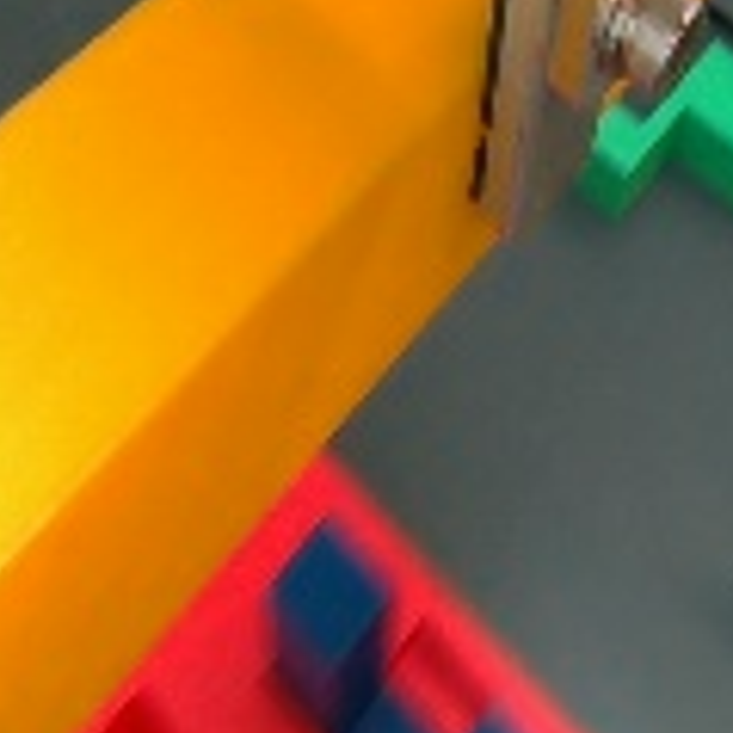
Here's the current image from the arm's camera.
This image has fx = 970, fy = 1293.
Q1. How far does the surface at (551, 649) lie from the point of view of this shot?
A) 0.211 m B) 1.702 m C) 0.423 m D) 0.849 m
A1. C

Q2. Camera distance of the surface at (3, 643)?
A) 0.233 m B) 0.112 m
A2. B

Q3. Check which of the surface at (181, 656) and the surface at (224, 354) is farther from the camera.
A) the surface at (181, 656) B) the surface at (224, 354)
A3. A

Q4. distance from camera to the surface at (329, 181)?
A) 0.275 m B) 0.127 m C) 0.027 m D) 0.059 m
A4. B

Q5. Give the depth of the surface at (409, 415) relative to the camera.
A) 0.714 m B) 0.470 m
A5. B

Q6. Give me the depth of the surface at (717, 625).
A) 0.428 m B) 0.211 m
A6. A

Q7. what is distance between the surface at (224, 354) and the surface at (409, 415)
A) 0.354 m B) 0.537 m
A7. A

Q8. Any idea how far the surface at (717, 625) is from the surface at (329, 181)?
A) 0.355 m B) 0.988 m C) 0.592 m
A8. A

